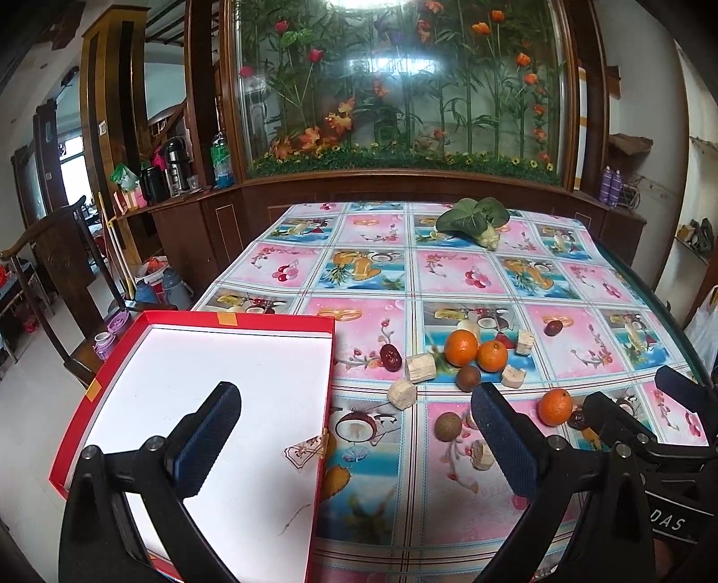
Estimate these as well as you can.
Along the viewing direction, how far away is the surface at [317, 93]?
Answer:
1055 millimetres
the surface at [385, 99] further than 1600 millimetres from cam
Answer:
no
How far does the surface at [203, 110] lie from the point of view of this shot?
Answer:
1100 millimetres
Ranking the surface at [176, 246] and the surface at [433, 367] by distance from the camera, which comes out farther?
Answer:
the surface at [176, 246]
What depth does the camera see the surface at [221, 373] at?
Answer:
248 millimetres
Tell me the distance from the viewpoint to the surface at [161, 409].
Answer:
205 millimetres
how far apart the surface at [317, 93] and the surface at [433, 367]
Answer:
1379 millimetres
Kindly provide the distance between the surface at [176, 246] and the surface at [221, 373].
Answer:
1548 millimetres
